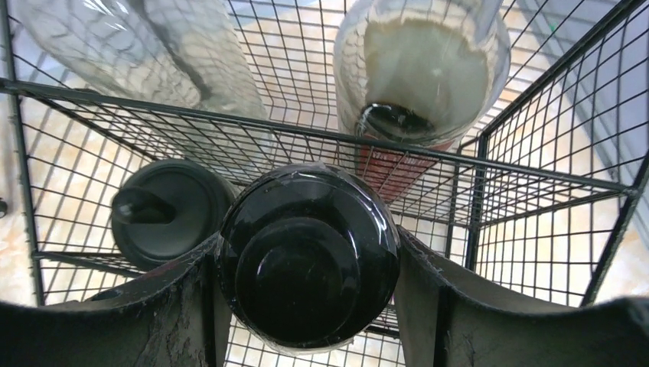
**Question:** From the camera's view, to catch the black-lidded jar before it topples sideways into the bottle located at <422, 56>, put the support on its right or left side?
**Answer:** right

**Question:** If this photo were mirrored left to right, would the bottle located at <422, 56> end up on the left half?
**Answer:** yes

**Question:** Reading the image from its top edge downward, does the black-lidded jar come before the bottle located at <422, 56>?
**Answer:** no

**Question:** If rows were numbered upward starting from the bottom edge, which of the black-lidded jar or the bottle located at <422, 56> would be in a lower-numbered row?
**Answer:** the black-lidded jar

